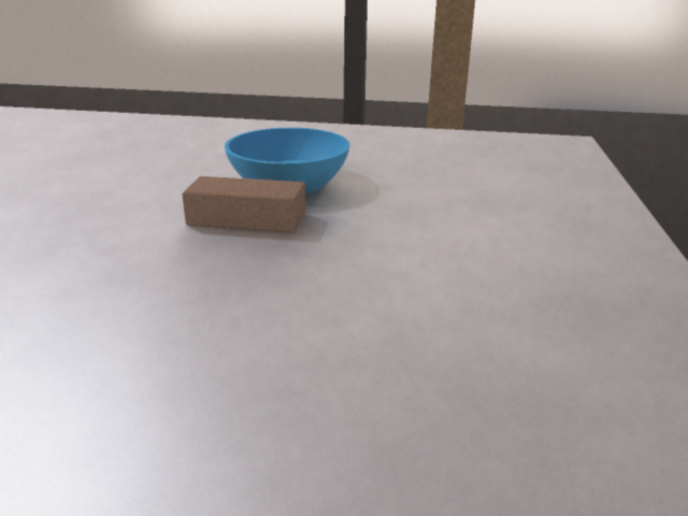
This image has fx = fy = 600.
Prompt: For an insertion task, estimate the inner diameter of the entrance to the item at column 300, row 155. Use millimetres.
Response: 77

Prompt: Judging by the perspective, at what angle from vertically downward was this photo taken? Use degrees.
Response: 63

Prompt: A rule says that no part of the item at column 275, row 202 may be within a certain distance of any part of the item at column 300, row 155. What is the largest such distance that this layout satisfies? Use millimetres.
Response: 13

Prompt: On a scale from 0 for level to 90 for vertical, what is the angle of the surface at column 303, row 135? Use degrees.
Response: 74

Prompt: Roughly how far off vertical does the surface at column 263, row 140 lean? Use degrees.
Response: 21

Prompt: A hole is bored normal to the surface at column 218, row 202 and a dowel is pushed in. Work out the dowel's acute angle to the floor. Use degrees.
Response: 0

